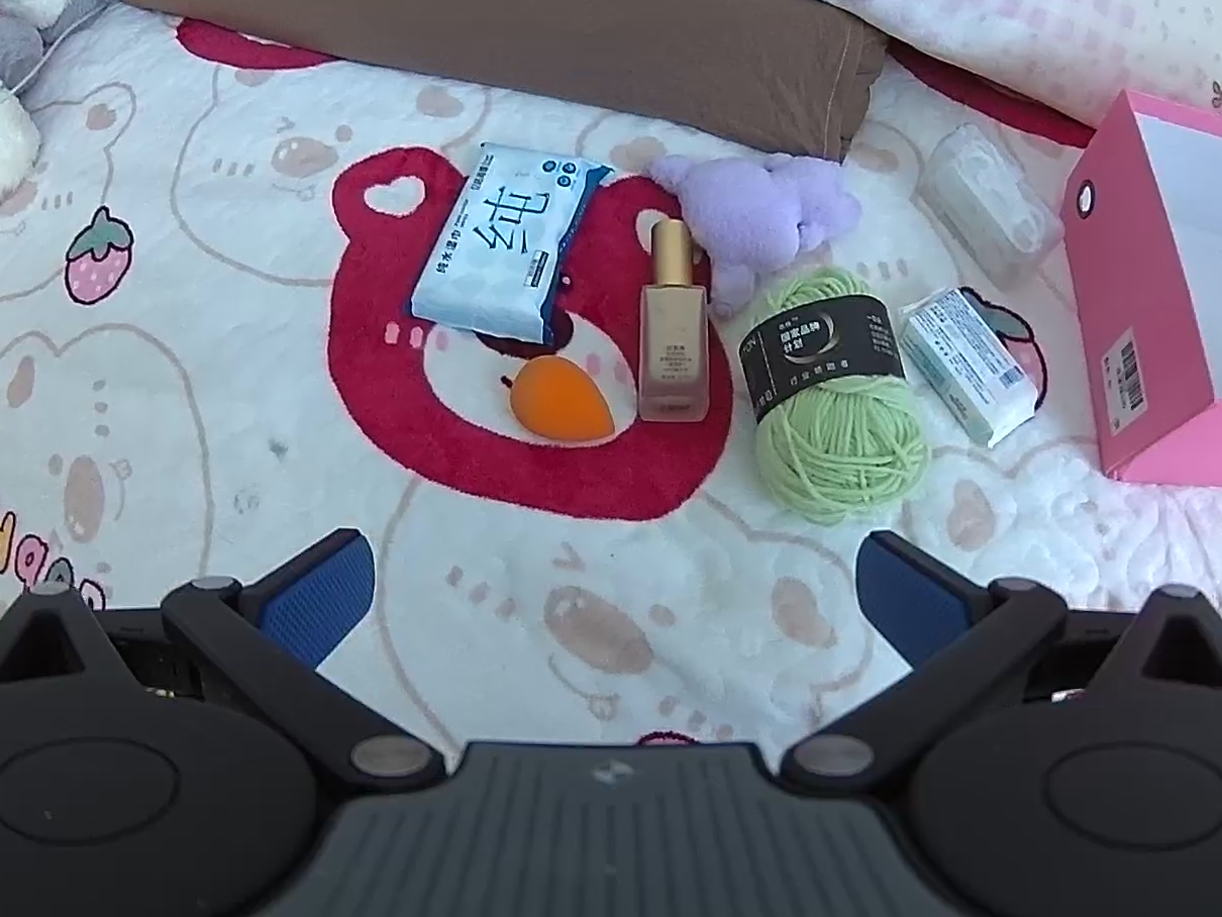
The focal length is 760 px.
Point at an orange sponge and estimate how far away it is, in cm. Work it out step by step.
Pixel: (563, 398)
Endpoints: (510, 398), (604, 398)
Size in pixels = 604 - 510 = 94 px
True size ≈ 4.6 cm
Depth = focal length * true size / size in pixels = 760 * 4.6 / 94 = 37.2 cm
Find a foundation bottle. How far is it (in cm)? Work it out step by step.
Pixel: (674, 337)
Endpoints: (639, 320), (707, 320)
Size in pixels = 707 - 639 = 68 px
True size ≈ 3.4 cm
Depth = focal length * true size / size in pixels = 760 * 3.4 / 68 = 38.0 cm
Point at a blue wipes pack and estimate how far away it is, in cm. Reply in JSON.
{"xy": [505, 241], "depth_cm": 40.9}
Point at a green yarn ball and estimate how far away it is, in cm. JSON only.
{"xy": [838, 403], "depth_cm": 31.5}
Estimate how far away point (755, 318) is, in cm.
41.2
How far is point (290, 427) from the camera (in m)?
0.380
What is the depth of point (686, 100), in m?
0.446
